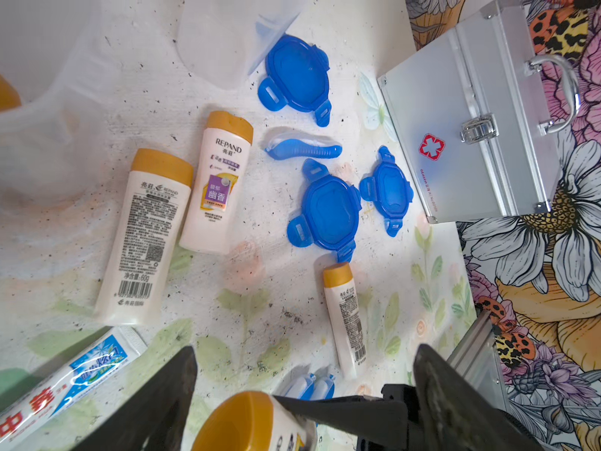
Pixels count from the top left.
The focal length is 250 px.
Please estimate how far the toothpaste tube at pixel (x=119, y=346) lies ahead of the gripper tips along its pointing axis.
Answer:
It's 2.4 in.
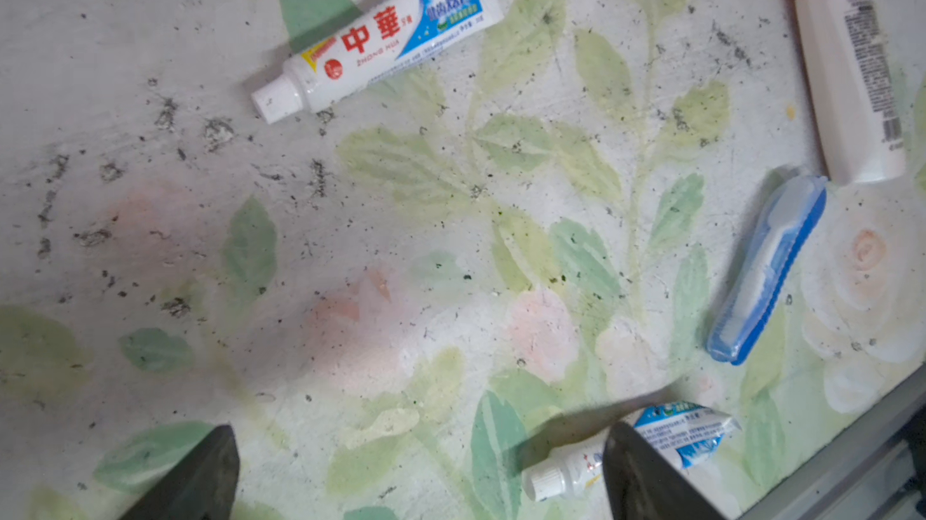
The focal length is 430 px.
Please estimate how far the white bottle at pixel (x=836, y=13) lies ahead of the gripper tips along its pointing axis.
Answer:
It's 6.8 in.
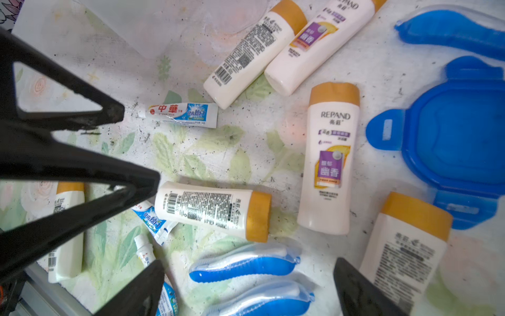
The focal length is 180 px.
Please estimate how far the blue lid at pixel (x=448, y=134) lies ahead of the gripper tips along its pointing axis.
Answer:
It's 2.8 in.
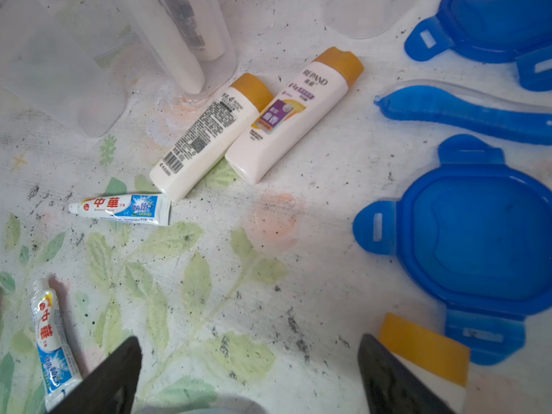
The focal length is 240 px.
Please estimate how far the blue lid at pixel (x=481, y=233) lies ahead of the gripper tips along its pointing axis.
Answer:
It's 2.4 in.
